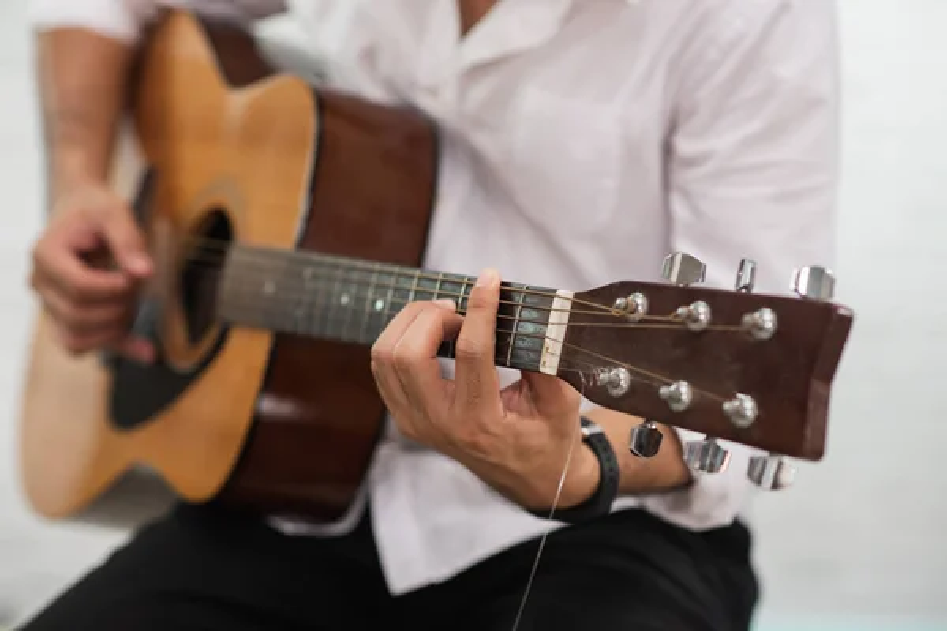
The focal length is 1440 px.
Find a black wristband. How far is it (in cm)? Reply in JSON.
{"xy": [603, 485], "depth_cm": 117.3}
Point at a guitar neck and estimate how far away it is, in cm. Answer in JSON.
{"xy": [366, 300], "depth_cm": 124.4}
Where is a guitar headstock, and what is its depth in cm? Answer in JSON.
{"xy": [712, 362], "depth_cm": 97.8}
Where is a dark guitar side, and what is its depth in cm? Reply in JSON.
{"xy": [333, 374], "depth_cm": 137.7}
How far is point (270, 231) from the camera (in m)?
1.410
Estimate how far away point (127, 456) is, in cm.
163.2
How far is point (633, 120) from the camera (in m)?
1.261
